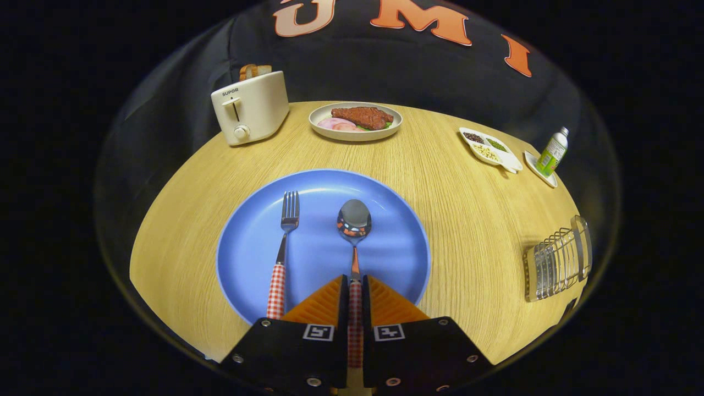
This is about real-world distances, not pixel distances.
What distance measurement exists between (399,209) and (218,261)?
0.647 feet

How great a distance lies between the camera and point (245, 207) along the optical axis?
0.174 meters

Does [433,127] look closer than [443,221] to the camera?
No

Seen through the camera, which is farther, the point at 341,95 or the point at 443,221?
the point at 341,95

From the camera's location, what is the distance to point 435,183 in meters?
0.251

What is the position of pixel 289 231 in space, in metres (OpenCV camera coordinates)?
(-0.072, 0.033, 0.184)

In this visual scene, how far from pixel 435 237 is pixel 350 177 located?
0.129 meters

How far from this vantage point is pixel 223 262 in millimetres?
133

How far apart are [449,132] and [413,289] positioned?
440 millimetres

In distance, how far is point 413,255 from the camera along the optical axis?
0.160m

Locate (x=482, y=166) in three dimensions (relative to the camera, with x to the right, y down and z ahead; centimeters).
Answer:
(25.3, -9.0, 28.9)

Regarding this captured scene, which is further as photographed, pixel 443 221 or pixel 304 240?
pixel 443 221

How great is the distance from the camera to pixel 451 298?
5.54 inches

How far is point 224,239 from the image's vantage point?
144 mm

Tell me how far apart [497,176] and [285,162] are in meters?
0.398

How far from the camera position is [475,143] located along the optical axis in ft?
1.044

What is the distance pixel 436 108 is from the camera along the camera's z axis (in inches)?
21.03

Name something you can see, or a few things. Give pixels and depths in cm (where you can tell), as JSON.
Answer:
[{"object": "spoon", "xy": [353, 223], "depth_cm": 17.5}, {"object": "divided dish", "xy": [489, 147], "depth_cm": 31.3}, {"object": "cream toaster", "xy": [250, 107], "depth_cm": 24.5}, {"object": "fork", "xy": [284, 242], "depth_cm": 17.0}, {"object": "small bottle", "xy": [552, 151]}, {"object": "blue plate", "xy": [248, 242], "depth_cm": 16.8}]
